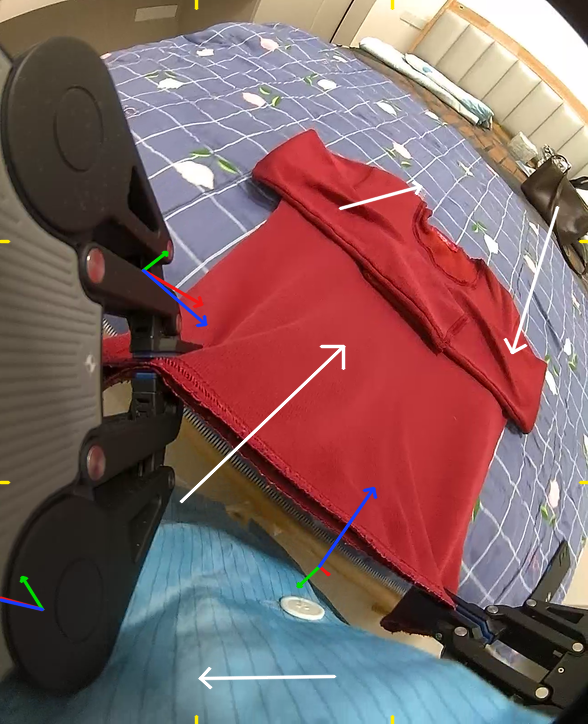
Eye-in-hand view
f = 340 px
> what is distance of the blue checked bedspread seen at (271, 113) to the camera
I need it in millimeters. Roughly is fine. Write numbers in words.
Four hundred sixty-one millimetres
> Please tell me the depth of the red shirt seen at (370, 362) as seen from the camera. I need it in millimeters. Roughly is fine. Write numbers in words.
Three hundred twenty-two millimetres
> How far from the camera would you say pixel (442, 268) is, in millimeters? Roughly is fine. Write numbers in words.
Four hundred twenty-nine millimetres
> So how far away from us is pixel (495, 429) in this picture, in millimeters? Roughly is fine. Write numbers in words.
Three hundred fifty-seven millimetres
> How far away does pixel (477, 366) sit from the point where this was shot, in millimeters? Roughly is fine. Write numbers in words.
Three hundred eighty-one millimetres
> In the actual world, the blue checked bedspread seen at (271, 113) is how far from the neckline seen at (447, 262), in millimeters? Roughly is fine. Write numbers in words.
Three hundred eighty-six millimetres
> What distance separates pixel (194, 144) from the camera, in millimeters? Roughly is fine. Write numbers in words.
Three hundred seventy-two millimetres
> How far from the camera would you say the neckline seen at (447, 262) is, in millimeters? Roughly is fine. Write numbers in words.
Four hundred thirty-six millimetres
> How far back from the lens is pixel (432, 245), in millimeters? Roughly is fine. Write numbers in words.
Four hundred thirty-eight millimetres
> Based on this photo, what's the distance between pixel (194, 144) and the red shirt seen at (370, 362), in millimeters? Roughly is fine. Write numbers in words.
Three hundred fifty-nine millimetres
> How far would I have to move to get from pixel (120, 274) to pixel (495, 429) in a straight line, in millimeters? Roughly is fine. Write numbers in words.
Four hundred forty-two millimetres
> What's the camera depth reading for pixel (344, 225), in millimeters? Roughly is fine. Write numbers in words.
Three hundred eighty millimetres
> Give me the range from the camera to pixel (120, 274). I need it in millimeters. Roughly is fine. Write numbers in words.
Sixty-six millimetres
